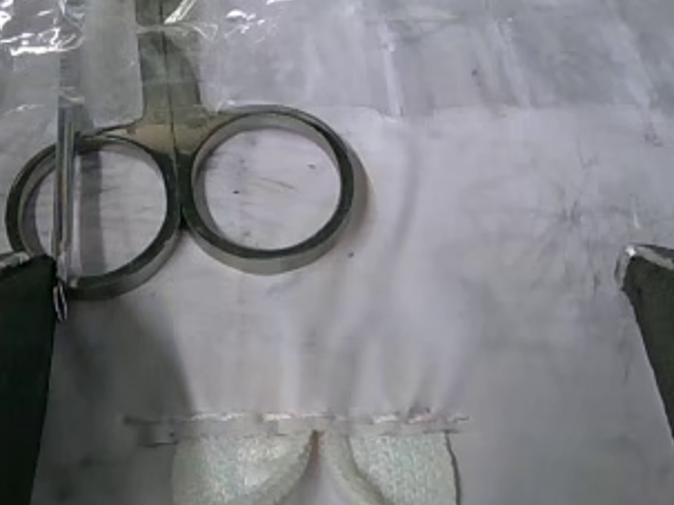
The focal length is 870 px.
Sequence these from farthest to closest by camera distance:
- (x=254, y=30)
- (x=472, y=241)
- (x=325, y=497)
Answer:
(x=254, y=30) → (x=472, y=241) → (x=325, y=497)

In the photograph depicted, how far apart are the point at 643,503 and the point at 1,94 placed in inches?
3.76

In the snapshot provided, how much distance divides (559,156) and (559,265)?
0.70 inches

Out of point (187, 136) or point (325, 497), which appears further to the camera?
point (187, 136)

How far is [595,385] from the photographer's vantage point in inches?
3.87

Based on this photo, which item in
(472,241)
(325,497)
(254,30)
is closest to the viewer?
(325,497)

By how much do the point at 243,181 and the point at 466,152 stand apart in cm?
3.0

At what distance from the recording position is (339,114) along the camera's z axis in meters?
0.12

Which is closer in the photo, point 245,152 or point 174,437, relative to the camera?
point 174,437

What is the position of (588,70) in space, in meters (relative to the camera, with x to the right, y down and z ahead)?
(0.036, -0.026, 0.128)

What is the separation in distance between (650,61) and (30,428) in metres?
0.10

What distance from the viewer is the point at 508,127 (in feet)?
0.40

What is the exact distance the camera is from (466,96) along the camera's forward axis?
0.12 metres

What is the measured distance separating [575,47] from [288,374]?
69 millimetres

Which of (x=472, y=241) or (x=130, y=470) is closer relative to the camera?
(x=130, y=470)

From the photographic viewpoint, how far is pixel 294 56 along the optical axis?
0.13 metres

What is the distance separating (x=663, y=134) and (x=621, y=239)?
0.065ft

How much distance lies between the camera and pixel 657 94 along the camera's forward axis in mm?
126

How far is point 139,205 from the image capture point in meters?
0.11

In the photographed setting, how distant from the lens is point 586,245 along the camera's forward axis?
0.11 m

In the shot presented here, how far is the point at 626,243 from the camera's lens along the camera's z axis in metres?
0.11

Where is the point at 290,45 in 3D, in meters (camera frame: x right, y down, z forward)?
(-0.007, -0.031, 0.129)

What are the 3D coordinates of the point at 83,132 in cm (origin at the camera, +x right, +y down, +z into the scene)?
(-3.4, -1.6, 11.5)
